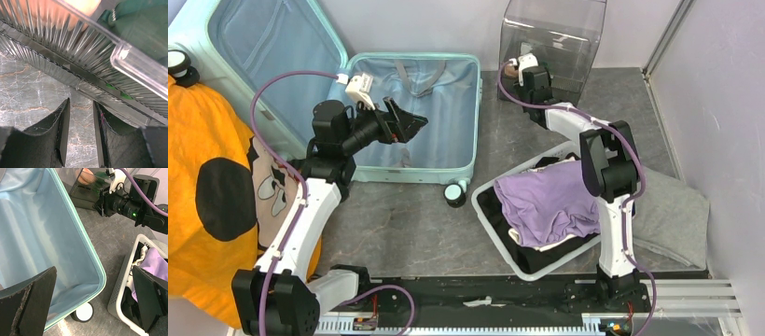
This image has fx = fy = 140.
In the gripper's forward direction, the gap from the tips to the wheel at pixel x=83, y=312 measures 24 millimeters.
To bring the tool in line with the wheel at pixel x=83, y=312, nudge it left.
